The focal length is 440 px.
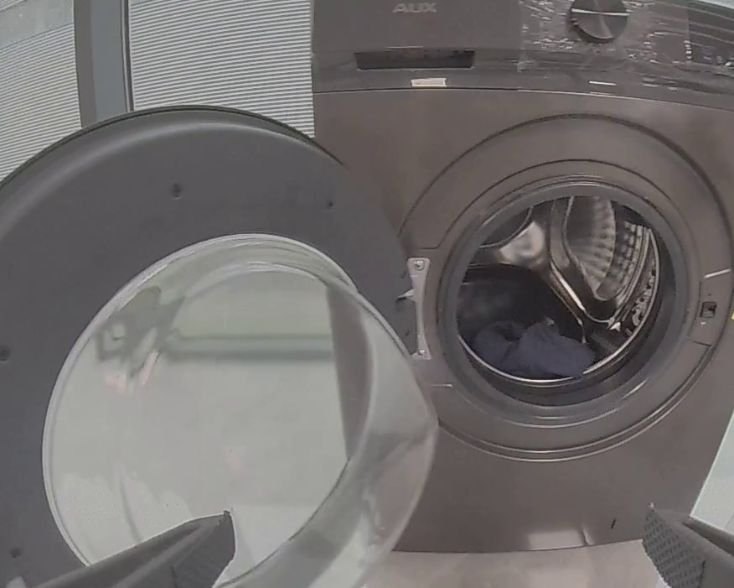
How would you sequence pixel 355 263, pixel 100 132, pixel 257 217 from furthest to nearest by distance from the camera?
pixel 355 263 > pixel 257 217 > pixel 100 132

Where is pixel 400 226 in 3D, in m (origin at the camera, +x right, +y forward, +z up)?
(0.035, 0.477, 0.074)

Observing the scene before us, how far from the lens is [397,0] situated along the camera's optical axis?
15.18 inches

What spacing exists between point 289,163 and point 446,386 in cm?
35.9

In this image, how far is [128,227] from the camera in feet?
0.758

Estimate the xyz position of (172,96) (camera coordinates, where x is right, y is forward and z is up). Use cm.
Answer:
(-58.8, 118.9, 57.7)

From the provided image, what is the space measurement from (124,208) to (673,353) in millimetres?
609

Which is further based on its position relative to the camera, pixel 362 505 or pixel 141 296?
pixel 362 505

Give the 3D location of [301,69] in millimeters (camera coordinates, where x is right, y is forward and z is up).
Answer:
(-192, 1122, 614)

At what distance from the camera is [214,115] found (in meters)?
0.266

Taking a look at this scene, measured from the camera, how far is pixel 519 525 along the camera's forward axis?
2.036ft

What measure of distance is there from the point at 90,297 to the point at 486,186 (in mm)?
382

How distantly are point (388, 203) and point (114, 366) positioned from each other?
0.319m

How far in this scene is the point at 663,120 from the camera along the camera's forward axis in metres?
0.383

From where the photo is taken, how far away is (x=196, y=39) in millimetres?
1122

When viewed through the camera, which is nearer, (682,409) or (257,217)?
(257,217)

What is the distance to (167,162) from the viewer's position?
239mm

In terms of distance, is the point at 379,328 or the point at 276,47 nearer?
the point at 379,328

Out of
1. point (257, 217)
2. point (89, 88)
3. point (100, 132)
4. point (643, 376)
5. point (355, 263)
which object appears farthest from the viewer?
point (89, 88)

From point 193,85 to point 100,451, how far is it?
1216mm

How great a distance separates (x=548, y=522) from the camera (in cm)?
61.2

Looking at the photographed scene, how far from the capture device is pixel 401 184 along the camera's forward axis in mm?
459

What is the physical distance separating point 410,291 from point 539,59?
0.903 ft
